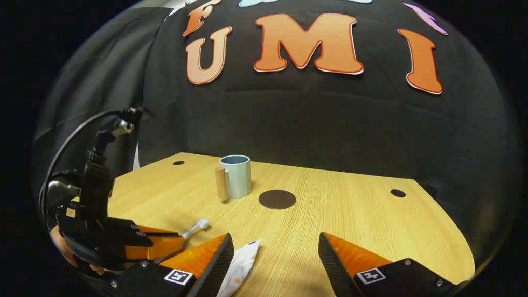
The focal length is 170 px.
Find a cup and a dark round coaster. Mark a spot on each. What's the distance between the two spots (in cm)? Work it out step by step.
Cup: at (232, 172), depth ≈ 37.7 cm
Dark round coaster: at (276, 199), depth ≈ 40.7 cm
Offset in the image plane ≈ 12.7 cm
Depth offset = 40.7 - 37.7 = 3.0 cm
Total distance = sqrt(offset in the image plane^2 + depth offset^2) = sqrt(12.7^2 + 3.0^2) = 13.0 cm
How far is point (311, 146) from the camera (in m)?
0.556
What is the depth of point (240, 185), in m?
0.397
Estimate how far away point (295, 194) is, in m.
0.428
